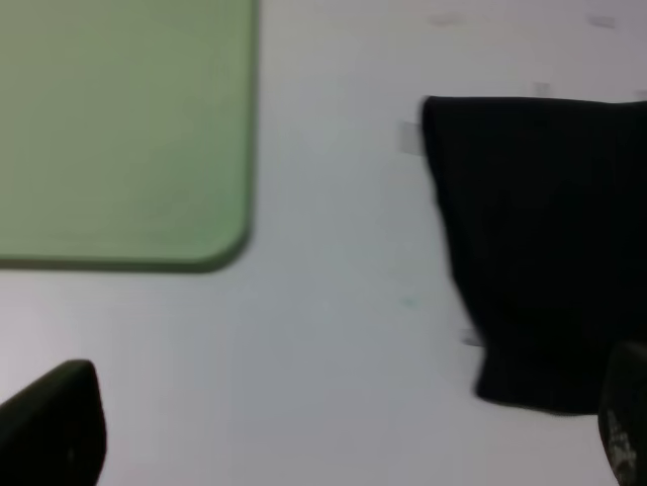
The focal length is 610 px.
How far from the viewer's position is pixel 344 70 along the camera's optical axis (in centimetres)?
45.7

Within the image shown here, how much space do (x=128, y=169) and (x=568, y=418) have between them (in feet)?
1.014

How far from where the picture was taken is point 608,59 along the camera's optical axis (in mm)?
528

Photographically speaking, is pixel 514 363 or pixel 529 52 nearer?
pixel 514 363

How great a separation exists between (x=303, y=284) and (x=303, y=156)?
9.3 centimetres

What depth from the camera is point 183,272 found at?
14.36 inches

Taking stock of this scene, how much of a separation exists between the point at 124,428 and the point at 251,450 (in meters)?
0.066

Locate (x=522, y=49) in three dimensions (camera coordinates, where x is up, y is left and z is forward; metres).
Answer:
(0.157, -0.164, 0.510)

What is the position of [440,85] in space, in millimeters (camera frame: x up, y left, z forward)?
(117, -90, 470)

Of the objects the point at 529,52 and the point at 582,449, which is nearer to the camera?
the point at 582,449

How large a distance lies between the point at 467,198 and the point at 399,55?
13.5cm

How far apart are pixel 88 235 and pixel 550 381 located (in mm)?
290

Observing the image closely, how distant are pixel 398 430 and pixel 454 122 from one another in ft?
0.719

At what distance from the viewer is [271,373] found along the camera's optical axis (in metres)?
0.346

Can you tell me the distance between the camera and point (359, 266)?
15.25 inches

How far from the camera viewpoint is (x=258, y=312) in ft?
1.181

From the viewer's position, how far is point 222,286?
0.363m

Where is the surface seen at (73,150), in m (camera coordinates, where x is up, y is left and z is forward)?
(0.055, 0.153, 0.381)

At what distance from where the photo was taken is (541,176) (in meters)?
0.440

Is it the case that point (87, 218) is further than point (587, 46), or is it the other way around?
point (587, 46)

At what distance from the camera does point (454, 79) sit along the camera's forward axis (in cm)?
47.6
